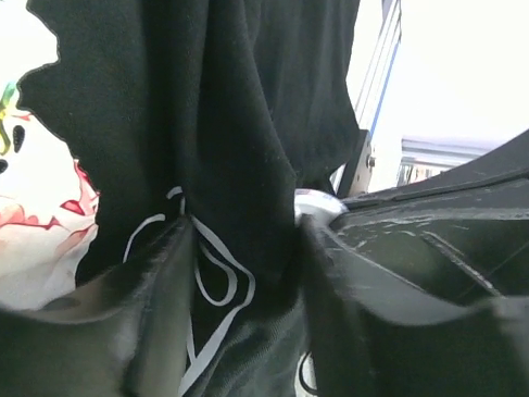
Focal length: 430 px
Q: If I stand where the camera is, which way do I move my hand to go from the brooch located at (x=319, y=202) to the white lettering located at (x=215, y=278), right or left?
A: left
Q: If the arm must stay on the far side of the brooch located at (x=319, y=202) from the white lettering located at (x=215, y=278), which side of the brooch located at (x=319, y=202) should it be on, right or left?
A: right
